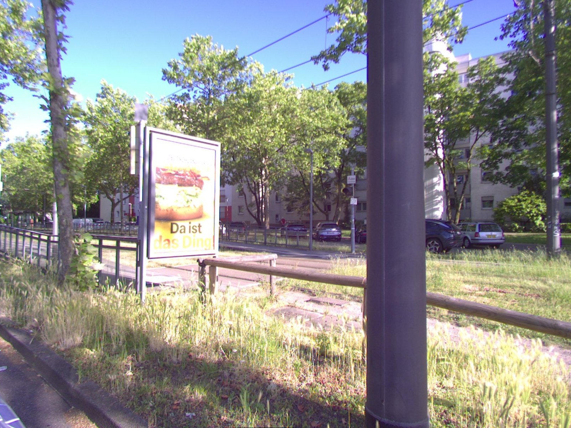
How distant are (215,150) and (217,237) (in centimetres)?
147

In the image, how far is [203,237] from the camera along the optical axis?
19.6 ft

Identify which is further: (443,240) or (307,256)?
(443,240)

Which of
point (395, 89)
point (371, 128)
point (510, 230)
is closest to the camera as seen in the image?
point (395, 89)

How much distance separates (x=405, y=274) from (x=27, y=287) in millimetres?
8146

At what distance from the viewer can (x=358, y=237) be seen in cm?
2511

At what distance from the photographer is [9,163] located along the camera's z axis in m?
54.0

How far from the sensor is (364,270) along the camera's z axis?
899 centimetres

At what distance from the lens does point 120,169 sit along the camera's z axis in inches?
1470

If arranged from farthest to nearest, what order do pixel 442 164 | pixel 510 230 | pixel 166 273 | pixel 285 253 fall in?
pixel 442 164, pixel 510 230, pixel 285 253, pixel 166 273

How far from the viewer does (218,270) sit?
969cm

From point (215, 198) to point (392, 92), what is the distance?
4.59 m

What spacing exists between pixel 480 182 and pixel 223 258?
4091 cm

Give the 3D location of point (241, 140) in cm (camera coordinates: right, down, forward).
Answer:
(-345, -558, 2767)

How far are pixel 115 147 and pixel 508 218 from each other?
39.7m

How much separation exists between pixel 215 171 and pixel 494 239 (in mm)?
18255

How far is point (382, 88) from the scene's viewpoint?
2.04 metres

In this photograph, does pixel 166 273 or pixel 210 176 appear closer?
pixel 210 176

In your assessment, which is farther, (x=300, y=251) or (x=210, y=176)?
(x=300, y=251)

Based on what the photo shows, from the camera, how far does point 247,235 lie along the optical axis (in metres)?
19.3

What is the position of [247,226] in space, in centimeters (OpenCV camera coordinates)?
(-210, 68, 1921)

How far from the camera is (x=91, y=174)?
40869 millimetres

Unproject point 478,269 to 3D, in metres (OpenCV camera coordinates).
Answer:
(5.25, 1.46, 10.05)
